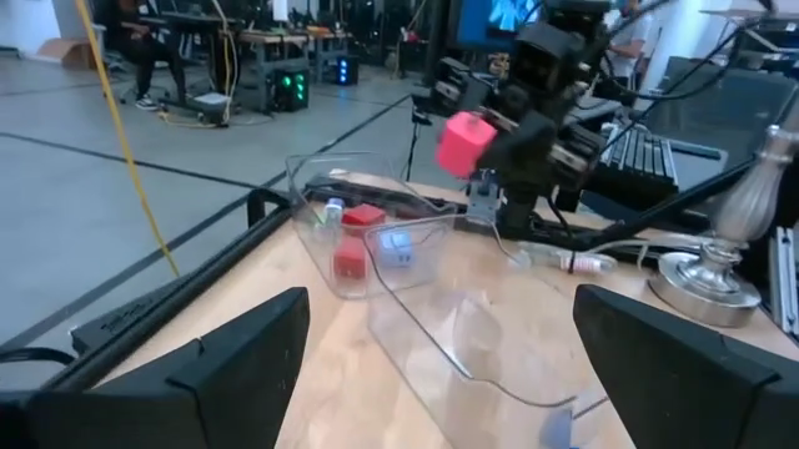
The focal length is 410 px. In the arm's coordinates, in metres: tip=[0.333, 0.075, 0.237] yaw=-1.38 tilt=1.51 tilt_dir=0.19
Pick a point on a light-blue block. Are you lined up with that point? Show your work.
Light-blue block: at (398, 250)
Where the gripper would land if lowered vertically: below the picture
Gap right in the picture ≈ -0.001 m
Gap up in the picture ≈ 0.366 m
Picture right, in the arm's axes = (cos(yaw), sin(yaw)) = (cos(-1.38), sin(-1.38)) = (0.190, -0.982)
Picture up, in the arm's axes = (-sin(yaw), cos(yaw)) = (0.982, 0.190)
Move = gap right × picture right + gap up × picture up = -0.001 × (0.190, -0.982) + 0.366 × (0.982, 0.190) = (0.359, 0.071) m
New position = tip + move = (0.333, 0.075) + (0.359, 0.071) = (0.692, 0.146) m
Length of the move = √(0.359² + 0.071²) = 0.366 m
Lined up (within 0.02 m)? 0.366 ≥ 0.02, so no
